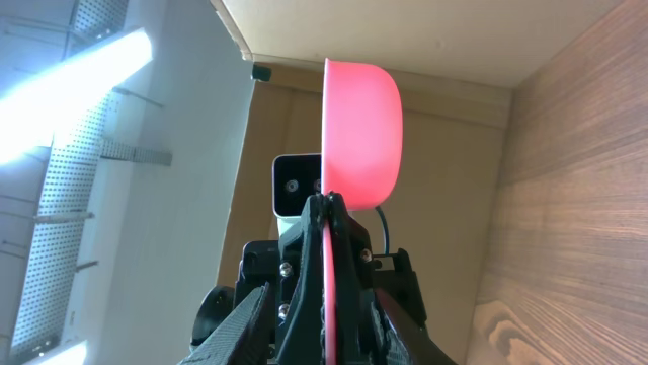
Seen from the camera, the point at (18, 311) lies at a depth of 202 centimeters.
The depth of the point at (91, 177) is 233 centimeters.
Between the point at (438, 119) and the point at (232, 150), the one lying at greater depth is the point at (232, 150).
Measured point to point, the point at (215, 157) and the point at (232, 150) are 15 centimeters apart.
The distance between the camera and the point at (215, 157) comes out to 255 centimeters.
